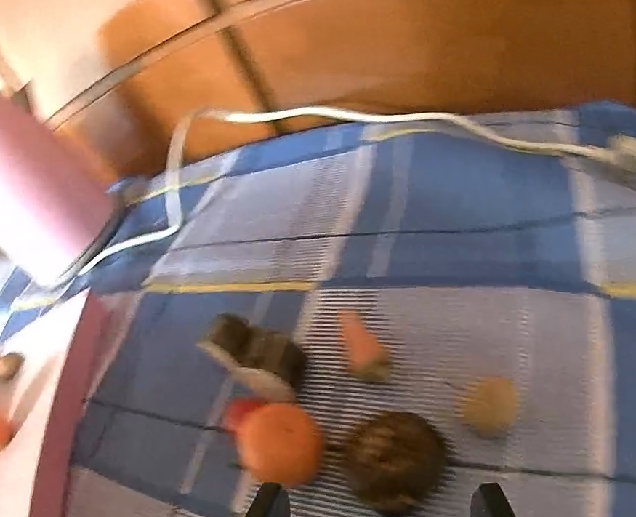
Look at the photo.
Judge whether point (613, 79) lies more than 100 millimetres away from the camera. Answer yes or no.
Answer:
Yes.
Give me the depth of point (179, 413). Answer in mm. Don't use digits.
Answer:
Two hundred sixty millimetres.
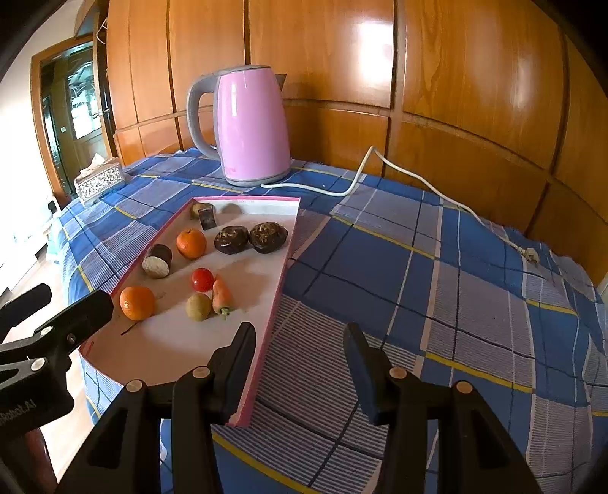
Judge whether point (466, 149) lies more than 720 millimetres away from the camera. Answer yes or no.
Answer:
No.
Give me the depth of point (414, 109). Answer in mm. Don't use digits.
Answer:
Three hundred forty-eight millimetres.
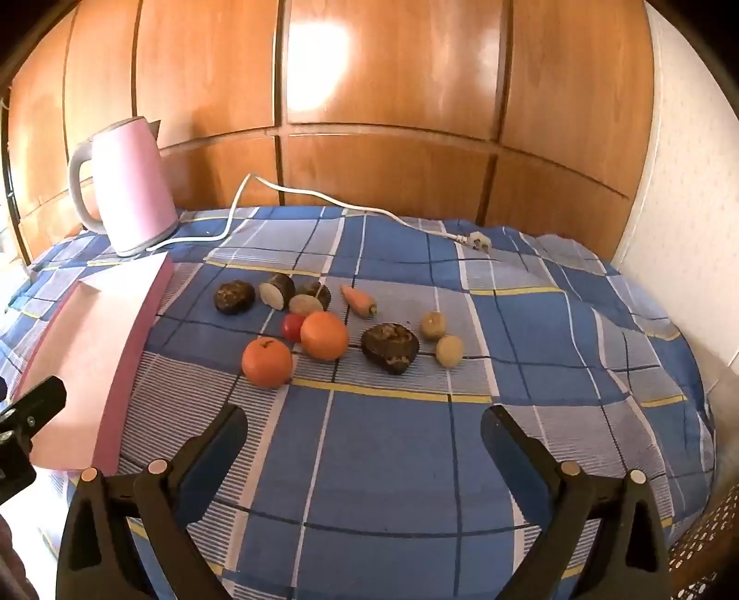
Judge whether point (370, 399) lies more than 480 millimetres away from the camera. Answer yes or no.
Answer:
No.
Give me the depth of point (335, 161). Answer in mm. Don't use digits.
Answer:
Four hundred forty-five millimetres.
